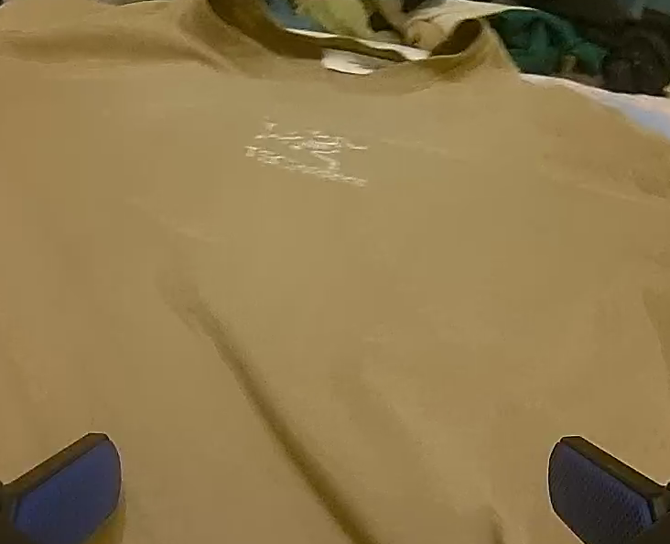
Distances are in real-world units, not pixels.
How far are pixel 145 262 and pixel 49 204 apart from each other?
0.059 metres

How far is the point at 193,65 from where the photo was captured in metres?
0.415

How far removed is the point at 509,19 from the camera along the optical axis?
1.108m

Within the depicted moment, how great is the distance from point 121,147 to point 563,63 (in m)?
1.039

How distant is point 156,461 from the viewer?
7.30 inches

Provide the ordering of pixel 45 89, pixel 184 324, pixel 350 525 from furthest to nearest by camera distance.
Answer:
1. pixel 45 89
2. pixel 184 324
3. pixel 350 525

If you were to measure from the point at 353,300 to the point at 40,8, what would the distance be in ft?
1.113

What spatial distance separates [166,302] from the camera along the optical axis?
23.7cm

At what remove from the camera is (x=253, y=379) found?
0.215 metres

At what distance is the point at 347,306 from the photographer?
253 mm

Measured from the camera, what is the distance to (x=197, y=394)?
0.683 feet

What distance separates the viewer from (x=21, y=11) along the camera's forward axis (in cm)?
42.1

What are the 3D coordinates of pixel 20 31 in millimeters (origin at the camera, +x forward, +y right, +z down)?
(397, -208, -159)

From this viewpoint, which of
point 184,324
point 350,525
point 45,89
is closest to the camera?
point 350,525

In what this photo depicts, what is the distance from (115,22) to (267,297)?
0.906 feet

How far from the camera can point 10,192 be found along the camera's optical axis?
275 mm

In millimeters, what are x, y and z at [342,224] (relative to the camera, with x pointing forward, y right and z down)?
(294, 3, -20)

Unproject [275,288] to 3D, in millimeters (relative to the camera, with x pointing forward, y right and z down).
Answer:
(254, -22, 6)

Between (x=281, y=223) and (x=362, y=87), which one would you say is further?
(x=362, y=87)

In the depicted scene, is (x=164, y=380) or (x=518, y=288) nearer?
(x=164, y=380)

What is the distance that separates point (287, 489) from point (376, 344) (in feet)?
0.231

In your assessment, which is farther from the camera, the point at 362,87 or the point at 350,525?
the point at 362,87
